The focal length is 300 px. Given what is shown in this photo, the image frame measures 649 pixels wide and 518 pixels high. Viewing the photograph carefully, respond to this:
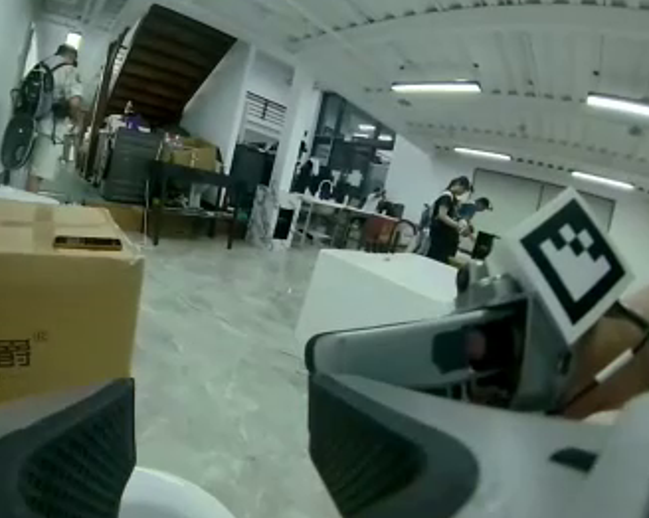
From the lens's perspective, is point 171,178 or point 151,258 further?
point 171,178

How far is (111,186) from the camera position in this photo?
2.585 metres

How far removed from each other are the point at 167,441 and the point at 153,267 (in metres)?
1.654

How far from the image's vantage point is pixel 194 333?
4.937 ft

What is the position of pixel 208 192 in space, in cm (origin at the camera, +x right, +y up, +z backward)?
(-143.6, 84.7, -351.4)

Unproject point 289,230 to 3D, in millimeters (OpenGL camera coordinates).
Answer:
(-467, 396, -4144)

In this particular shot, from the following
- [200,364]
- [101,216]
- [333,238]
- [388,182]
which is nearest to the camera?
[101,216]

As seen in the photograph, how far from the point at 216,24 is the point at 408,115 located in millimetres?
3952

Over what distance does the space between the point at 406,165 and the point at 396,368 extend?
6.237 metres

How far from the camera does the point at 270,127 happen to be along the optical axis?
14.777ft

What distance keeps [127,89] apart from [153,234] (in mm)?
2580

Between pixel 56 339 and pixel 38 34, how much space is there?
4.894 m

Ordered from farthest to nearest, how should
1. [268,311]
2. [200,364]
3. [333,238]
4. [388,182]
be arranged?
[388,182], [333,238], [268,311], [200,364]

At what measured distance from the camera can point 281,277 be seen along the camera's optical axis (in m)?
2.983

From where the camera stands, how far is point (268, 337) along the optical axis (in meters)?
1.771

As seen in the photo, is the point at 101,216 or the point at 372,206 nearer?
the point at 101,216

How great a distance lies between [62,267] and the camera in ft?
1.439

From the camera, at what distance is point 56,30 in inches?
92.15

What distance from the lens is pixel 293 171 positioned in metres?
4.280

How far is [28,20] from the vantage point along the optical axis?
5.259 feet

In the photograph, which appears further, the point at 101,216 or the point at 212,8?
the point at 212,8

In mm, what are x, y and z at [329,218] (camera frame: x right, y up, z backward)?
(94, 670, -5049)

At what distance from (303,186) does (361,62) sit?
2.083m
